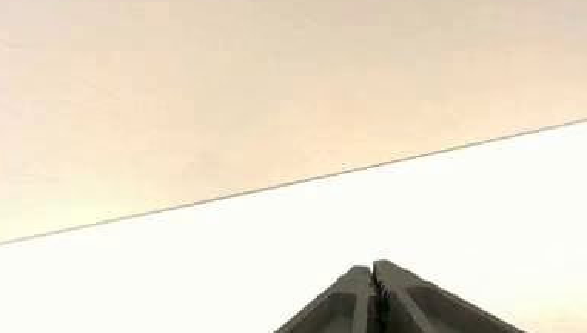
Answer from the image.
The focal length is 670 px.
Question: Give me the depth of point (262, 59). Roughly is fine. Answer in a sentence.
Answer: The camera's distance to point (262, 59) comes out to 0.60 meters.

Question: What distance separates point (449, 42) from the camera? Roughly is fine. Answer in a sentence.
Answer: Seen from the camera, point (449, 42) lies at a depth of 0.62 meters.

Question: What depth does the camera see point (501, 73) at? Roughly is fine. Answer in a sentence.
Answer: The estimated depth of point (501, 73) from the camera is 0.65 meters.

Question: From the camera's point of view, is point (547, 227) more than 0.3 meters away? True or false?
Answer: true

